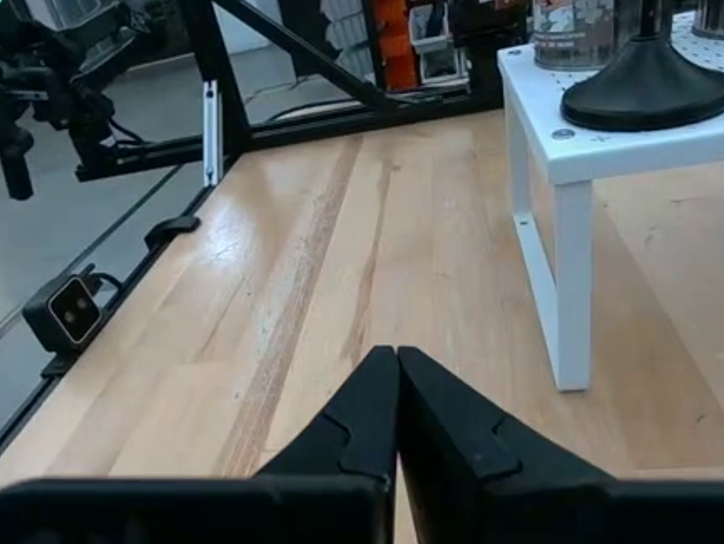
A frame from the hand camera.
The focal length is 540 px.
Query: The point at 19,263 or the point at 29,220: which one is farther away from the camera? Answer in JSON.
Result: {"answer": "point at 29,220"}
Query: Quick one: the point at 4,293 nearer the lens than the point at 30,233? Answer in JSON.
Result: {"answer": true}
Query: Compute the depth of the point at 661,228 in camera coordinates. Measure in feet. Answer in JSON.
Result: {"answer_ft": 1.5}
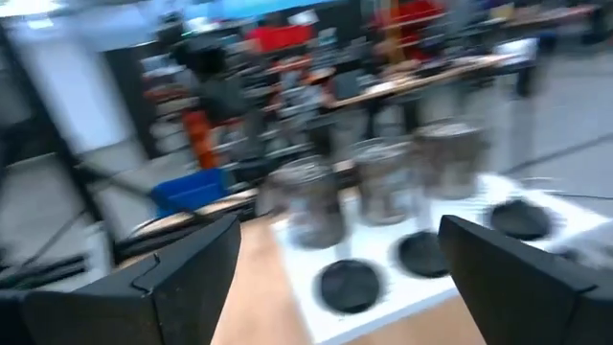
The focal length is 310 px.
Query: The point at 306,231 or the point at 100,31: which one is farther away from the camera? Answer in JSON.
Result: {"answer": "point at 100,31"}
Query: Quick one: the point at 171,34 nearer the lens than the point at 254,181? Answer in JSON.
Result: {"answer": true}
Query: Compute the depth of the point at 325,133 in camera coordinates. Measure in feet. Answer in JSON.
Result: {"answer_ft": 0.8}
